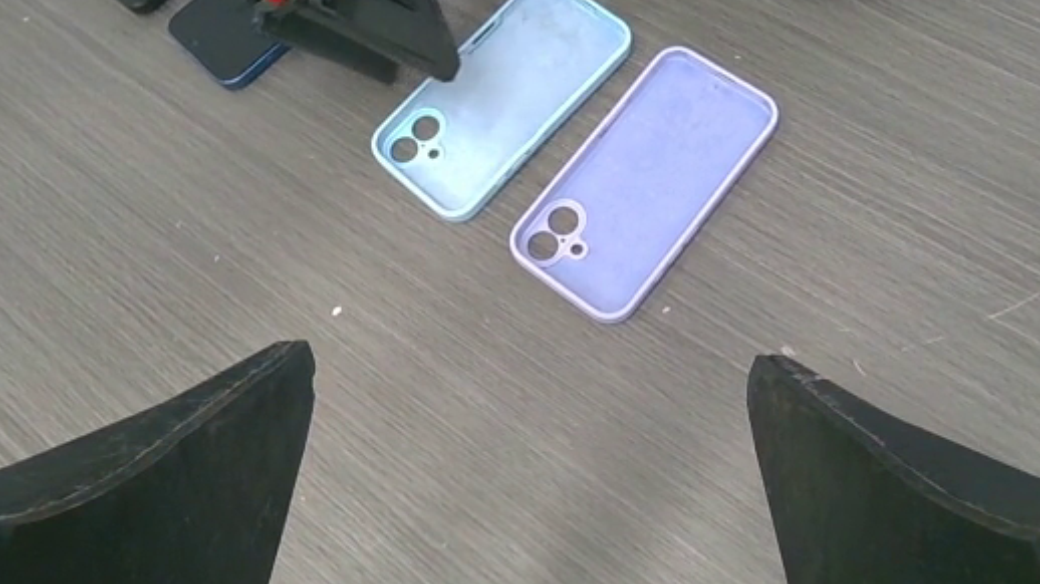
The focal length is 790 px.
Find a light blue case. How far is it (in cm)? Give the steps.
Location: (464, 133)
Endpoints: (408, 190), (591, 1)
Apparent span = √((591 - 408)² + (190 - 1)²) = 263 px
Real span ≈ 15.4 cm
Depth = focal length · real span / apparent span = 790 · 15.4 / 263 = 46.3 cm
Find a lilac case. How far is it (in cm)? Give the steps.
Location: (673, 145)
Endpoints: (591, 139), (700, 224)
Apparent span = √((700 - 591)² + (224 - 139)²) = 138 px
Real span ≈ 7.7 cm
Depth = focal length · real span / apparent span = 790 · 7.7 / 138 = 44.1 cm
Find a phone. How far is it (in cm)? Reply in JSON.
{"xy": [213, 25], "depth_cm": 47.9}
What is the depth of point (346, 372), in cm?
40.6
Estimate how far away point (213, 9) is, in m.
0.48
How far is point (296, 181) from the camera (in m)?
0.45
